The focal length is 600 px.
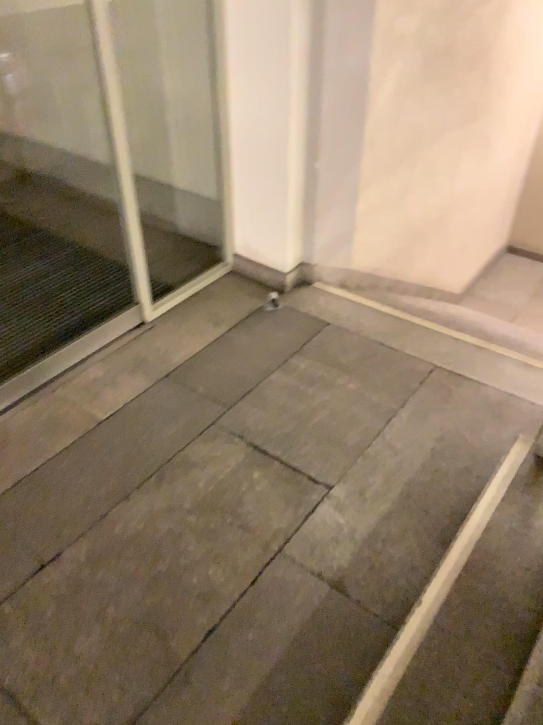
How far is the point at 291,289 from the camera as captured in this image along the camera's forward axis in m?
3.21

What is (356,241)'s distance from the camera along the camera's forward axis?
3.78 metres

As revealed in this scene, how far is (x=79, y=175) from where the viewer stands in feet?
13.2

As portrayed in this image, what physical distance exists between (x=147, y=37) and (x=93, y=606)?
283 cm

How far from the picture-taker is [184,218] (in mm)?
3455

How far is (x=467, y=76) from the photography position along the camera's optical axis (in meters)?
4.09

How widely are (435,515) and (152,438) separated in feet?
3.53

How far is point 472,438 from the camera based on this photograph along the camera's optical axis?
2.30 meters

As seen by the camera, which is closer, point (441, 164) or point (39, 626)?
point (39, 626)

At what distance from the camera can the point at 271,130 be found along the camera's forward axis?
8.98 feet

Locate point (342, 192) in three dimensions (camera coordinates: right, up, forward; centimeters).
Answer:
(41, 93, 342)

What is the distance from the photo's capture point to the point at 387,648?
162cm

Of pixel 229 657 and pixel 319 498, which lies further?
pixel 319 498

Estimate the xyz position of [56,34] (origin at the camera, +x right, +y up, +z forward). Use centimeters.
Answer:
(-129, 193, 360)

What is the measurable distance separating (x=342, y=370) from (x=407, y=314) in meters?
0.79

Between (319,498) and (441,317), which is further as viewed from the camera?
(441,317)

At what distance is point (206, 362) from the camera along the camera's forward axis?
2.68 metres

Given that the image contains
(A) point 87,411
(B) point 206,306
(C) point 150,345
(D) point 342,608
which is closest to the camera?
(D) point 342,608

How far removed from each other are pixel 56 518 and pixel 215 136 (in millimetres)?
2043

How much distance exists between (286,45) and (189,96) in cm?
73

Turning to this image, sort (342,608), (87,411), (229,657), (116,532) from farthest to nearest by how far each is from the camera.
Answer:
1. (87,411)
2. (116,532)
3. (342,608)
4. (229,657)

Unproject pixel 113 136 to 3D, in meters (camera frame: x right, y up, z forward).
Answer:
(-0.82, 1.14, 3.11)

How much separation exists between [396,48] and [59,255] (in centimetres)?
222
